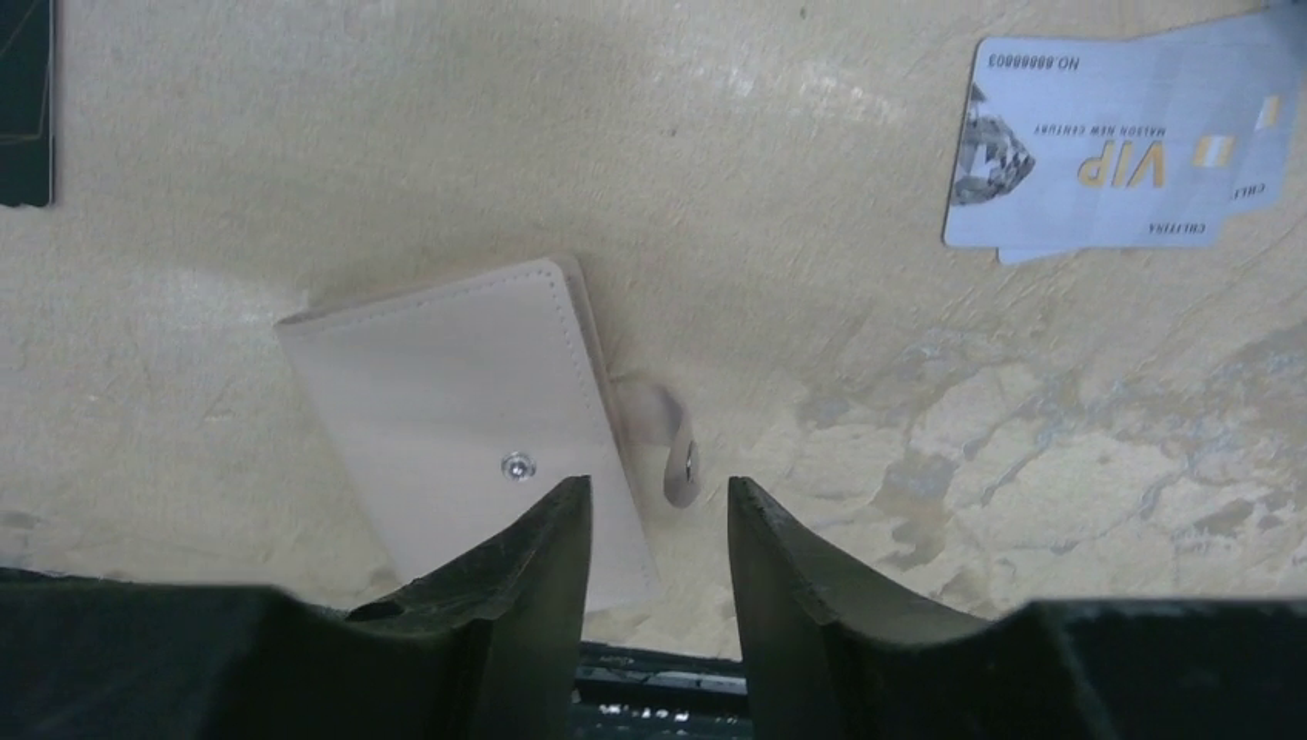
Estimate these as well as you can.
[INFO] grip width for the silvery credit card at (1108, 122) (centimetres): 5.5
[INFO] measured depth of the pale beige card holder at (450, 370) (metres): 0.173
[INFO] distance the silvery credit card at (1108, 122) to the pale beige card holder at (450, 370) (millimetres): 190
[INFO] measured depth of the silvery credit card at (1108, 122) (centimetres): 18.1
